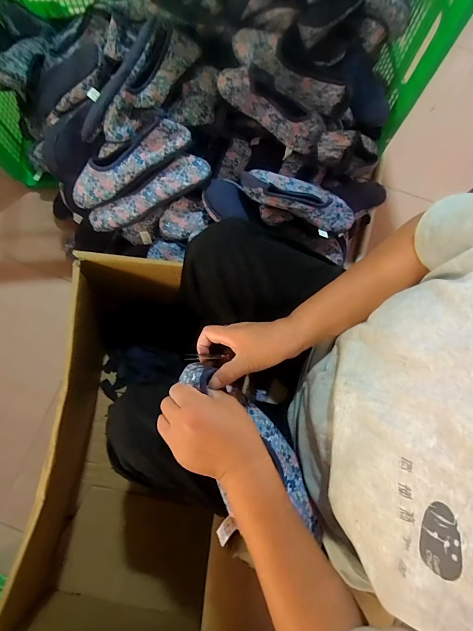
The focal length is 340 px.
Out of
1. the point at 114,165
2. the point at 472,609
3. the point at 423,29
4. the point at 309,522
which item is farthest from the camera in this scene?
the point at 423,29

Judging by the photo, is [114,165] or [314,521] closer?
[314,521]

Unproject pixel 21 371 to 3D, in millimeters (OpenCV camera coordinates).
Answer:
(-567, 147, 896)

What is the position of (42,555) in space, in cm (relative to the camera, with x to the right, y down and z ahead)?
(-38.3, 47.4, 67.0)

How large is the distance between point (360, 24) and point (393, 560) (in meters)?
0.99

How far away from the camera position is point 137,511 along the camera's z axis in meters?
0.75

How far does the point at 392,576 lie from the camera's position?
259 mm

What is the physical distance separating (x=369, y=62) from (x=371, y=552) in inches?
38.97

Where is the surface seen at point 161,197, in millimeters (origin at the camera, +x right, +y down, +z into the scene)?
(-148, -232, 666)

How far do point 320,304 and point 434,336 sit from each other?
14.5 cm

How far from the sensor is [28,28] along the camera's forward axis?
0.88 meters

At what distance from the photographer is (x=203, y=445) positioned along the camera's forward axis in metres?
0.35

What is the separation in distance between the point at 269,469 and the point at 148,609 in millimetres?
690

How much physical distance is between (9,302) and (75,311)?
1.435 feet

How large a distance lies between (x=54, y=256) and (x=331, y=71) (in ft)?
2.75

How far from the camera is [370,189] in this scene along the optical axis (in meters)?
0.86

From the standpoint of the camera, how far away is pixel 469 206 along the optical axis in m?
0.33

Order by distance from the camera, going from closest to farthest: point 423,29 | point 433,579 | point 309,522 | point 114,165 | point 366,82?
point 433,579, point 309,522, point 114,165, point 423,29, point 366,82

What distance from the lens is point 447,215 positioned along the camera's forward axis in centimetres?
35.2

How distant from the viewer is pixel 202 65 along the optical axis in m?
0.69

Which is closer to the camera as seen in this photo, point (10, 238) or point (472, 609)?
point (472, 609)

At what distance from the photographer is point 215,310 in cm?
53.6

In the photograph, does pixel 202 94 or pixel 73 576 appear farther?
pixel 73 576
